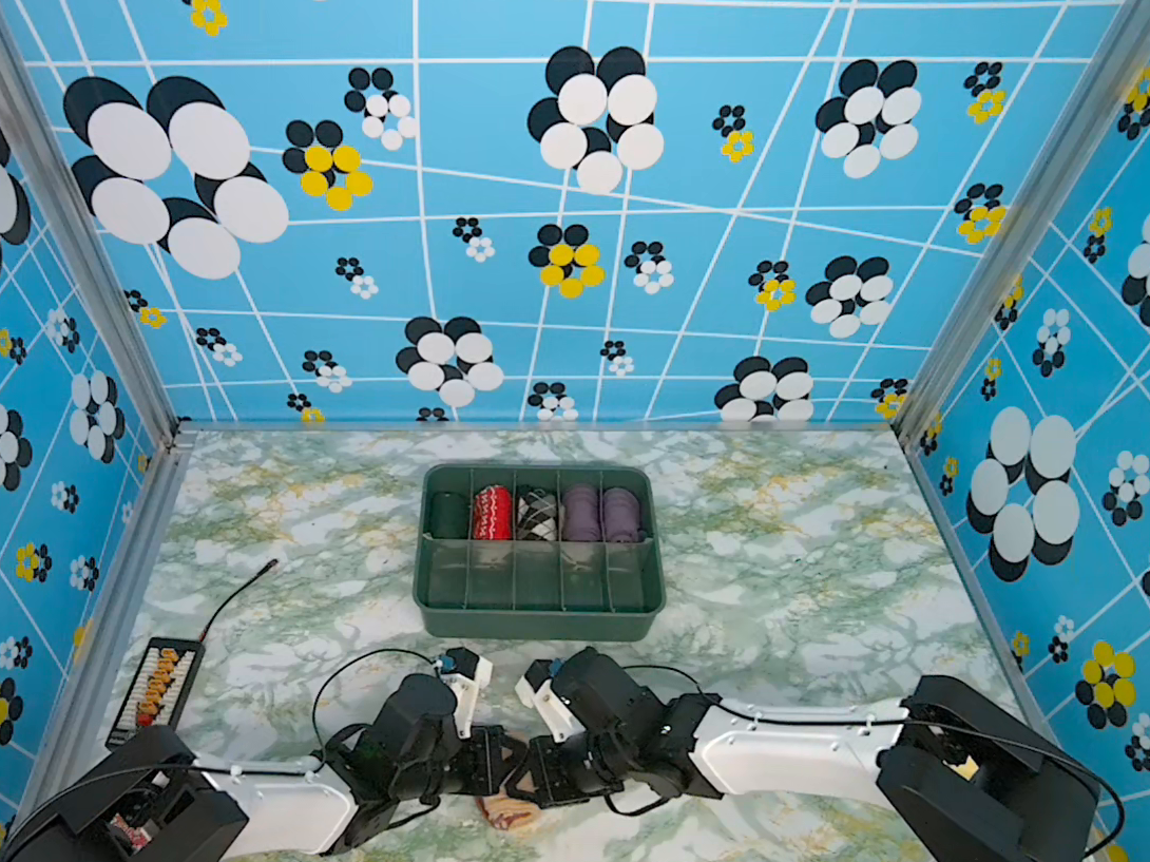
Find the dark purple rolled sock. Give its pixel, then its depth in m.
(620, 505), 1.046 m
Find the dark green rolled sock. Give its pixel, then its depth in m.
(449, 512), 1.050 m
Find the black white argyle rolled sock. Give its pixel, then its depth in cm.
(536, 508), 104.4 cm
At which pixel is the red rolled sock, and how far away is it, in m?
(494, 505), 1.049 m
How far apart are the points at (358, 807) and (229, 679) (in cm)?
38.2
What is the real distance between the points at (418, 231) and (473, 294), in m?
0.120
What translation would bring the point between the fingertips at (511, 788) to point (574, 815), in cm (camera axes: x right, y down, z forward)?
7.0, 3.0, 0.2
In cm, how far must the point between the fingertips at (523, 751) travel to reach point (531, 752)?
9.9
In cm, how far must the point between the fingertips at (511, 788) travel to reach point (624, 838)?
13.1
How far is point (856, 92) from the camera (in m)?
0.881
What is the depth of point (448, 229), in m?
1.013
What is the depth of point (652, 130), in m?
0.913
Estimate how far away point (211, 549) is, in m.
1.091
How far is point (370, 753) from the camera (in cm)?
70.5
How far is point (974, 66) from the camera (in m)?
0.856
